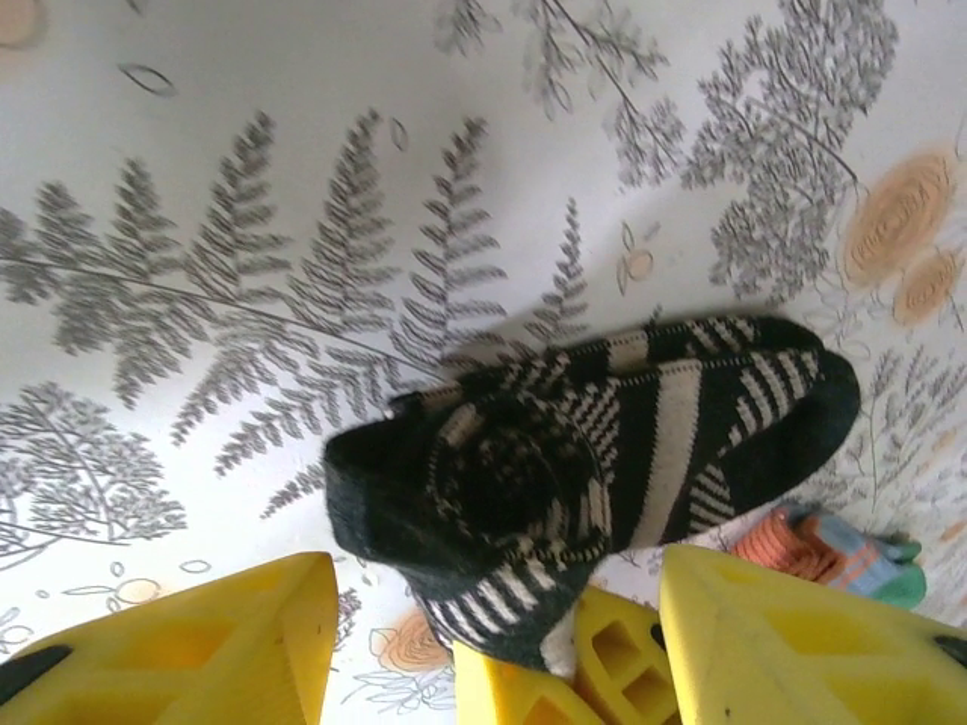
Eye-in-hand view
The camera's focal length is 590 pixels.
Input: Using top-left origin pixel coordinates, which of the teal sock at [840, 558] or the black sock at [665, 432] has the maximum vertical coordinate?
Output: the teal sock
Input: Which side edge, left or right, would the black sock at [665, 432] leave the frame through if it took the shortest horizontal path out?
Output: right
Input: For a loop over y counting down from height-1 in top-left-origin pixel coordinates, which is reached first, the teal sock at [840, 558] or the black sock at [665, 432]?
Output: the teal sock
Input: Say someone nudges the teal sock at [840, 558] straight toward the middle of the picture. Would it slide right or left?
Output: left
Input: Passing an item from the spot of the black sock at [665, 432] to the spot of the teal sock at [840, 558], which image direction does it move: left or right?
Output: right
